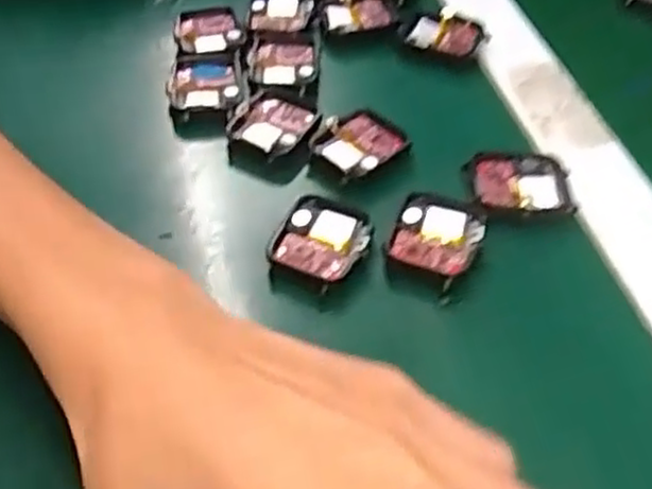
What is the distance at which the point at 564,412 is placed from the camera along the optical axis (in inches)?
12.22

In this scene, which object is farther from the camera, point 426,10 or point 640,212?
point 426,10

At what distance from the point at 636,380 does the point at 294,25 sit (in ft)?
0.83

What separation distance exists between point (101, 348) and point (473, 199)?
186mm

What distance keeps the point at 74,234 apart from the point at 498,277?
17.4 centimetres

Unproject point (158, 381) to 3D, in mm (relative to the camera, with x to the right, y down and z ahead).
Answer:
(-48, 38, 226)

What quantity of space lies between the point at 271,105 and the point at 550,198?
141mm

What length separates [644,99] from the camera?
90.9 cm

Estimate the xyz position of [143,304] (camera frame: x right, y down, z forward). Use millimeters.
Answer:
(-58, 18, 247)

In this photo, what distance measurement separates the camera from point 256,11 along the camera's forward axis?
44.3 cm

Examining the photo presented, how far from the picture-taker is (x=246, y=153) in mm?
377

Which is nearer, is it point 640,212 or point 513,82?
point 640,212

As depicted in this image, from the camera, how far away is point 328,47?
0.43m

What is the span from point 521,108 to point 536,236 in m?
0.09

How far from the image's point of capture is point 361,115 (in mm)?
381

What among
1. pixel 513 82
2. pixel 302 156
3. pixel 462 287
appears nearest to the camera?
pixel 462 287

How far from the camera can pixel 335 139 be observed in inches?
14.78

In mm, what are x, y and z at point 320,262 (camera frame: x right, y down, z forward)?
(-3, 6, 328)

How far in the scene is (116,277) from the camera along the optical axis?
255 mm

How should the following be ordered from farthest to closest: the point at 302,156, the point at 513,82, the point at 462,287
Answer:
the point at 513,82
the point at 302,156
the point at 462,287

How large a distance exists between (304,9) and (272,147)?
4.64 inches

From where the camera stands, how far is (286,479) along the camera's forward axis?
0.20m
